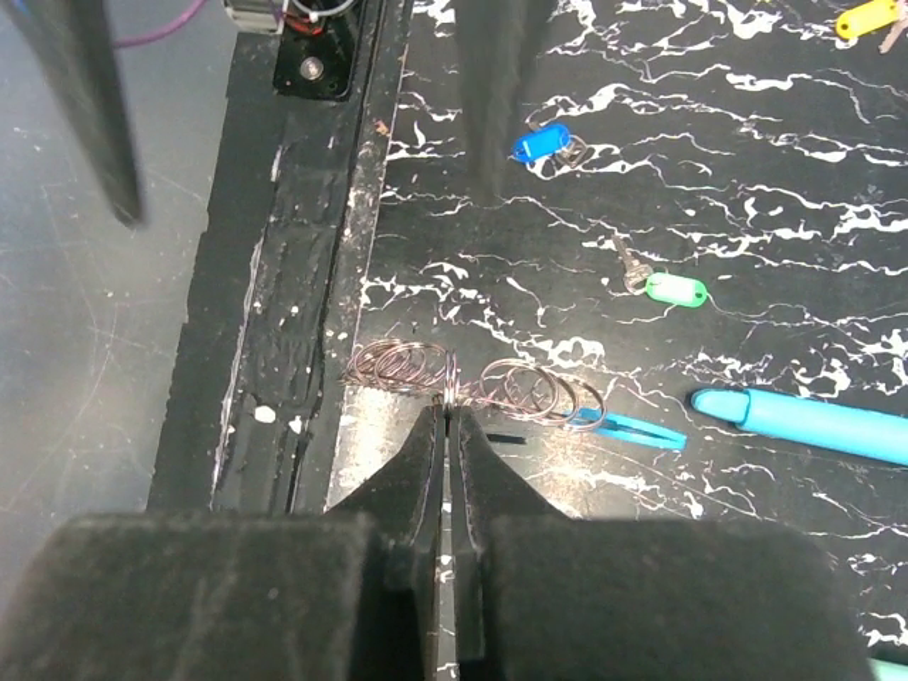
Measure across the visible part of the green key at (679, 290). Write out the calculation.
Real span ≈ 5.0 cm
Opposite edges: (646, 283), (707, 296)
Apparent span = sqrt((707 - 646)^2 + (296 - 283)^2) = 62 px
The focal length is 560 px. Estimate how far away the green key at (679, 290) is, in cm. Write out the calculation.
Distance from the camera = focal length * real span / apparent span = 560 * 5.0 / 62 = 45.2 cm
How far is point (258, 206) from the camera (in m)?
0.481
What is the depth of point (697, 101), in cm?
46.2
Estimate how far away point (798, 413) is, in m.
0.402
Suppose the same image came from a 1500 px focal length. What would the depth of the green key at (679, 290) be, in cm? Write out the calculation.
Distance from the camera = focal length * real span / apparent span = 1500 * 5.0 / 62 = 121.0 cm
